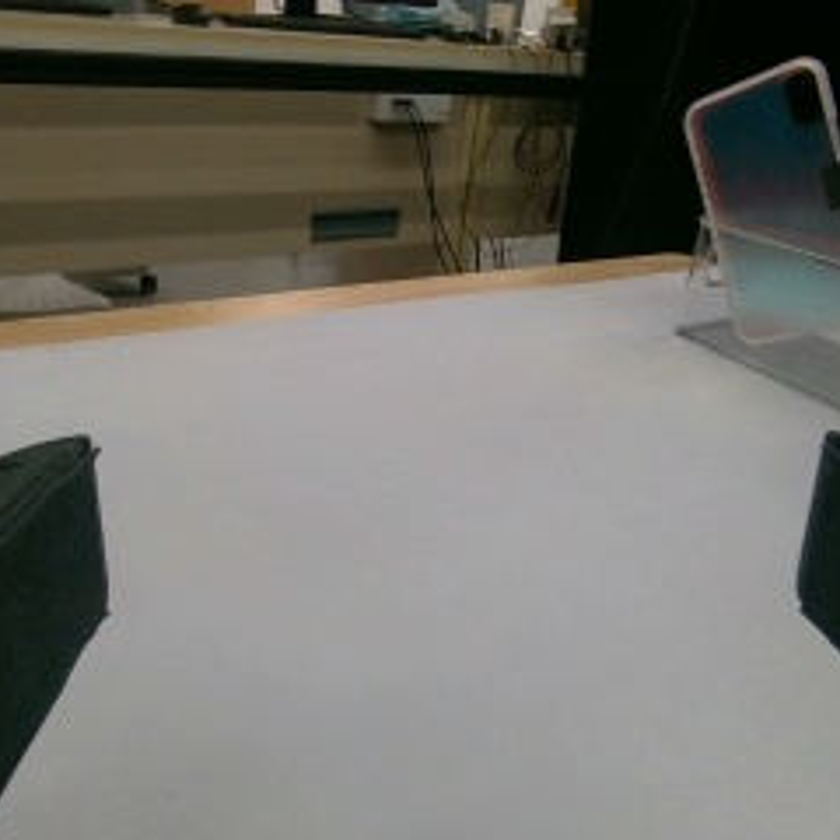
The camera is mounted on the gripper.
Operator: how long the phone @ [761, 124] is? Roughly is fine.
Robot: 14 cm.
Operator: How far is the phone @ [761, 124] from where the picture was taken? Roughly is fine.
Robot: 42 cm.
